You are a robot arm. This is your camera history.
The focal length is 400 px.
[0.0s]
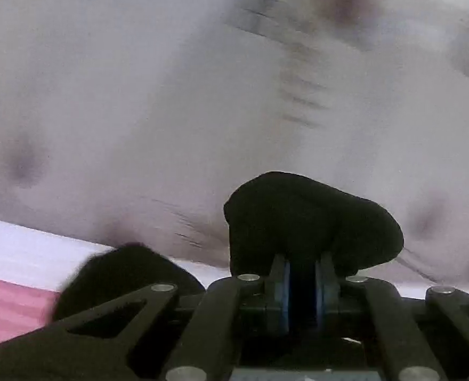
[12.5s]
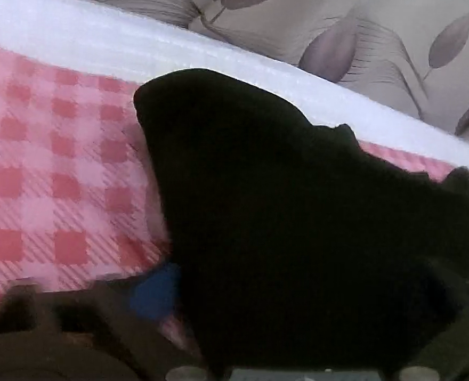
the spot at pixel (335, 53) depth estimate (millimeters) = 363
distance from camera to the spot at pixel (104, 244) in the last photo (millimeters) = 149
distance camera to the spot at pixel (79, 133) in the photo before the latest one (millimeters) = 413
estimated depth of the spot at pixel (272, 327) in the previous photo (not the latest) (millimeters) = 95
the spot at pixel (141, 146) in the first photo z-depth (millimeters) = 423
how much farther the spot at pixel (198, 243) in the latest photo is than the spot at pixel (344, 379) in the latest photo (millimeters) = 102
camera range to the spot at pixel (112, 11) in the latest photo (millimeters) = 261
